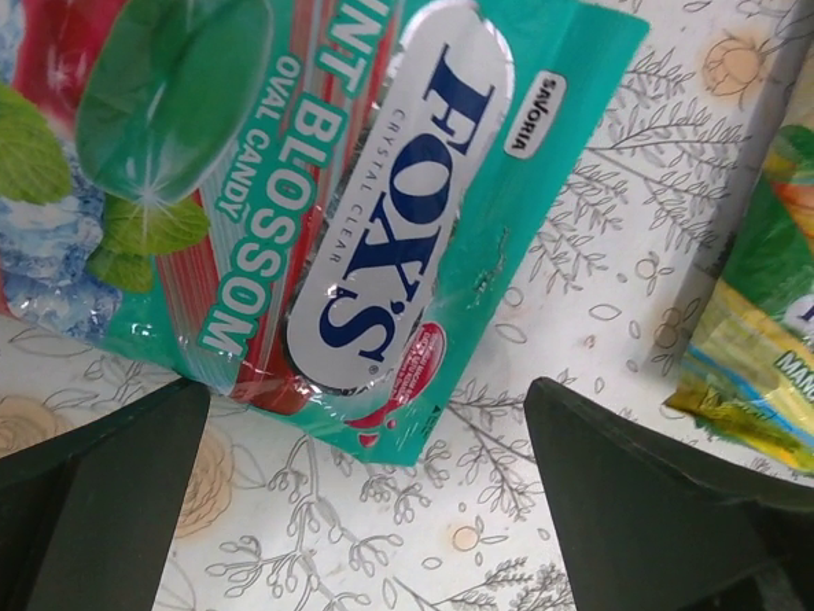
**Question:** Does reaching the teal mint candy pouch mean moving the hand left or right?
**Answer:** Left.

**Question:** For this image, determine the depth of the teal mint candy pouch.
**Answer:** Roughly 0.116 meters.

